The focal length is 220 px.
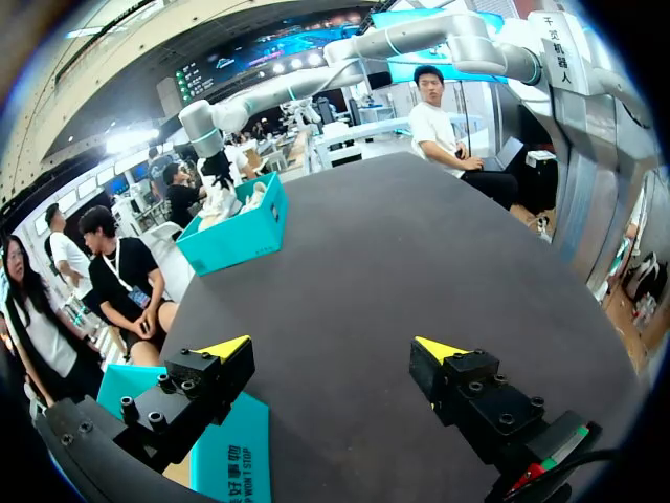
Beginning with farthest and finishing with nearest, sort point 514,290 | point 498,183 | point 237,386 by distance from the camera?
point 498,183 → point 514,290 → point 237,386

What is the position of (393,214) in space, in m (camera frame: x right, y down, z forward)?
(0.169, -0.118, 0.593)

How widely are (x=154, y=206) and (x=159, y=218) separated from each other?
344mm

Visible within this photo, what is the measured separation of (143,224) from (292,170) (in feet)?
15.62

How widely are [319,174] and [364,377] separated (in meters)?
0.99

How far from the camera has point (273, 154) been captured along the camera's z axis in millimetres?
2426

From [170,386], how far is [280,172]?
9.190ft

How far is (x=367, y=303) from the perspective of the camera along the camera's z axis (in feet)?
1.27

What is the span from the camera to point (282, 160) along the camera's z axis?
2.53 meters

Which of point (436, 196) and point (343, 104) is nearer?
point (436, 196)

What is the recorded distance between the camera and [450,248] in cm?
43.0

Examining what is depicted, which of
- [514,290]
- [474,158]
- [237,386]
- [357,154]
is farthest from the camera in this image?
[357,154]

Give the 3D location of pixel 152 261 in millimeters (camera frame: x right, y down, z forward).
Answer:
(-1084, 28, 1010)

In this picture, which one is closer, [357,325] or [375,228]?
[357,325]

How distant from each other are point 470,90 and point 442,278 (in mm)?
3383

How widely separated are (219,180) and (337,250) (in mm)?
503

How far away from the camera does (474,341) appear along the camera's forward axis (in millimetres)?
266

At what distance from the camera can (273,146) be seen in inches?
156.79

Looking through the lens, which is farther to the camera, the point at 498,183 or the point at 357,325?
the point at 498,183

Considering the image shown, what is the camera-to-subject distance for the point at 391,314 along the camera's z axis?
0.35 m

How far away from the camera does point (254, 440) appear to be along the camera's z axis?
0.651 ft

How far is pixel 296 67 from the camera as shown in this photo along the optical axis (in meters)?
4.59

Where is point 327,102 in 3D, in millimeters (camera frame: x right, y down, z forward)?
(-86, -2525, 2990)
